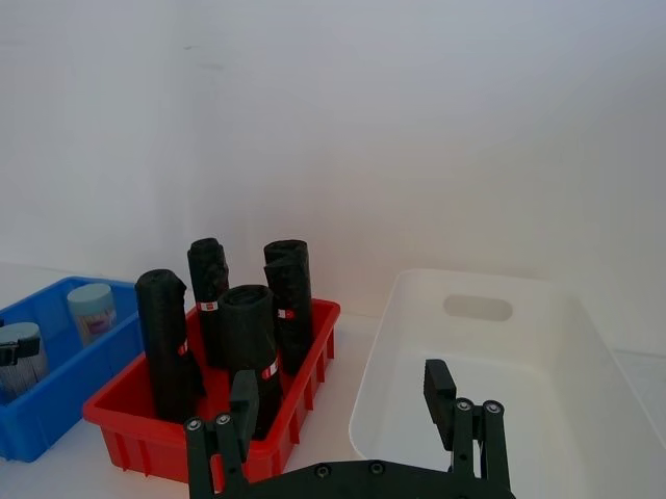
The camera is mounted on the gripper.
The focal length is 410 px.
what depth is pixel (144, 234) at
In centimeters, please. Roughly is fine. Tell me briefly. 68cm, roughly.
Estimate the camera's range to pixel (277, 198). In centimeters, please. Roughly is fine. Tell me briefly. Looks like 58cm.
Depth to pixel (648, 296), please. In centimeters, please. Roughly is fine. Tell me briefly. Somewhere near 48cm.
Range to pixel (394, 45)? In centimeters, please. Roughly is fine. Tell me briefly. 47cm or so.
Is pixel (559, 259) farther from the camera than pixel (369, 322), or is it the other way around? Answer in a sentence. Pixel (369, 322) is the farther one.
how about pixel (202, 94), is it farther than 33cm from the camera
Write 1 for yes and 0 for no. 1
